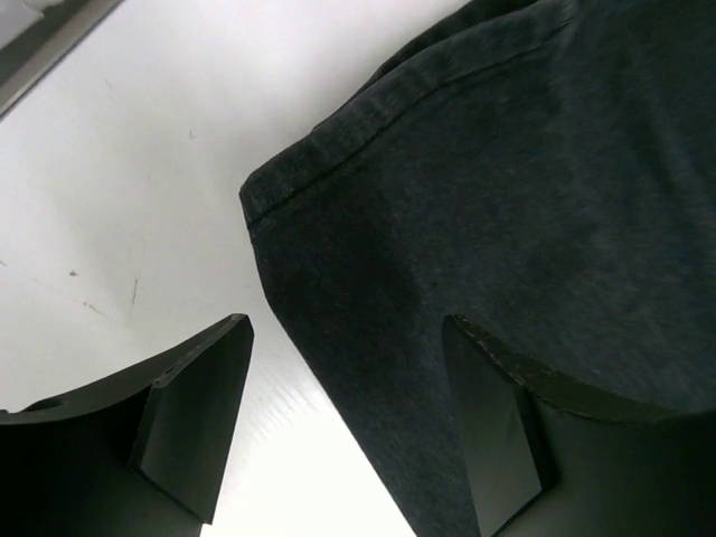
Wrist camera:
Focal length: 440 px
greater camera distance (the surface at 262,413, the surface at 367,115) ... the surface at 262,413
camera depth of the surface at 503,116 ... 18 cm
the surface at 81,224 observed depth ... 21 cm
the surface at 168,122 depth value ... 20 cm
